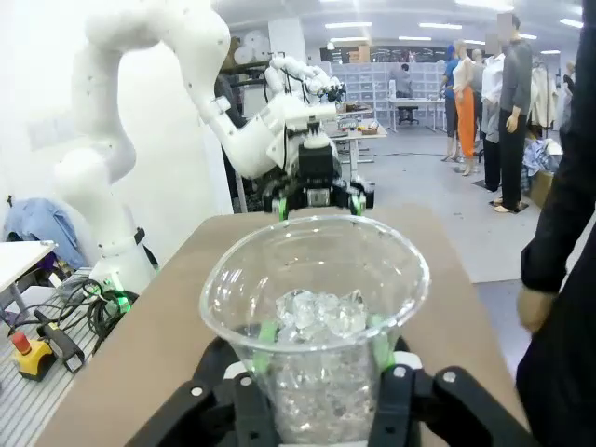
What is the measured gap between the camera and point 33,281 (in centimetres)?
170.8

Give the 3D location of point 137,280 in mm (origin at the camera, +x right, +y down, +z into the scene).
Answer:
(-391, 114, 738)

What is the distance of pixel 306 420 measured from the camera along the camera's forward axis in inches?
3.64

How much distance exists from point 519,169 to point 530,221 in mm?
494

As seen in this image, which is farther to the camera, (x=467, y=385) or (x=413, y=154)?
(x=413, y=154)

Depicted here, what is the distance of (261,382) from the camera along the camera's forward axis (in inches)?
3.81

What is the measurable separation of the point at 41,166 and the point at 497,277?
10.503ft

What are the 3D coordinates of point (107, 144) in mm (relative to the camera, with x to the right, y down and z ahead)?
(-423, -197, 635)

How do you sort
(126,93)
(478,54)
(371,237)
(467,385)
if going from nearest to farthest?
(467,385) → (371,237) → (126,93) → (478,54)

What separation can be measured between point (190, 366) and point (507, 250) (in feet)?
8.013

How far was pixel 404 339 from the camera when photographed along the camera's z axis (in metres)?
0.413

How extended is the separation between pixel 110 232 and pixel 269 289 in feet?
2.239

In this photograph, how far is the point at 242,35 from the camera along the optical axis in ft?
17.841

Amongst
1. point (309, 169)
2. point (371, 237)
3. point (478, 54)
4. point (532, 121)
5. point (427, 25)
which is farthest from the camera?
point (427, 25)

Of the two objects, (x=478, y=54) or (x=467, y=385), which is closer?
(x=467, y=385)

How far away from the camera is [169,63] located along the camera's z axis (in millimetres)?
1429

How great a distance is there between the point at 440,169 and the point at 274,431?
433.3 centimetres

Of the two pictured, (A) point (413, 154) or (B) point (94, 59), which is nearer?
(B) point (94, 59)

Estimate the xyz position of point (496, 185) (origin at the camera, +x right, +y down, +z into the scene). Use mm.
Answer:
(2195, -532, 3208)

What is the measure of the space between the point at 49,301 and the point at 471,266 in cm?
227.2

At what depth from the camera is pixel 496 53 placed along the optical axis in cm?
269.5

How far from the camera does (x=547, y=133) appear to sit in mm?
3370

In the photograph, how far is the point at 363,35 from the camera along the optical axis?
5.059 meters
